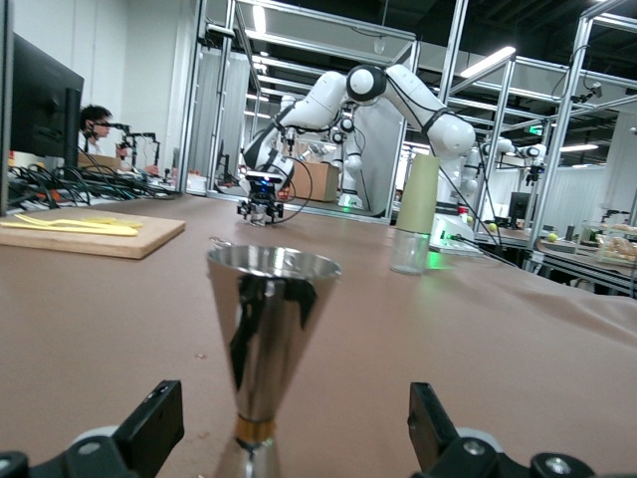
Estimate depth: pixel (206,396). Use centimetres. It's about 24.5 centimetres away.
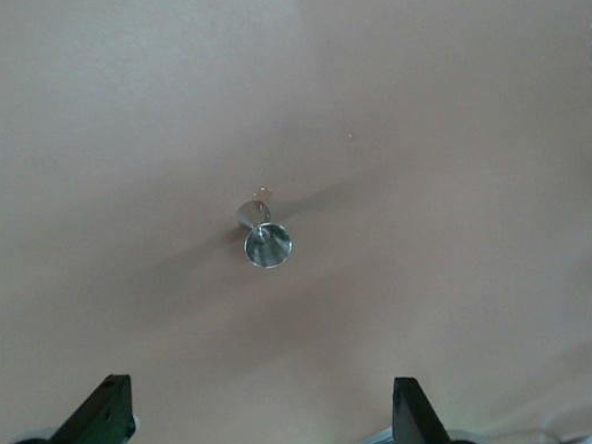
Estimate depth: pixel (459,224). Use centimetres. It's about 63.2 centimetres away.
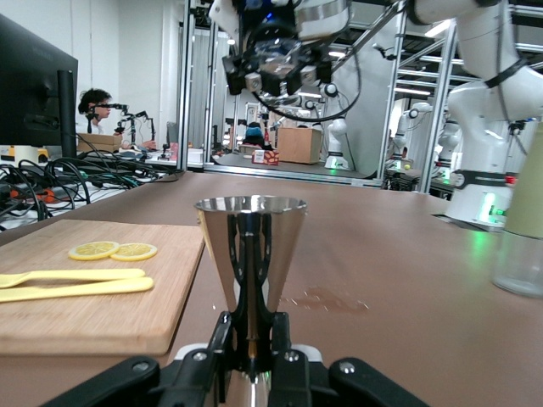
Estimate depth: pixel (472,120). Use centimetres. It's about 88.4 centimetres away.
